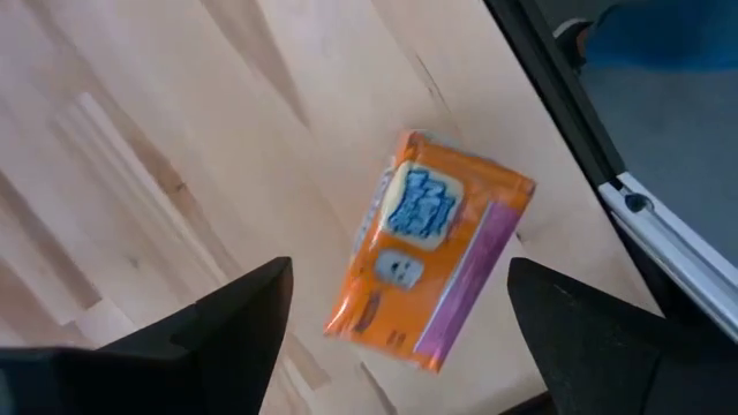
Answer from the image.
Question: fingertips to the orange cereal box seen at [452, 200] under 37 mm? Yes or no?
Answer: Yes

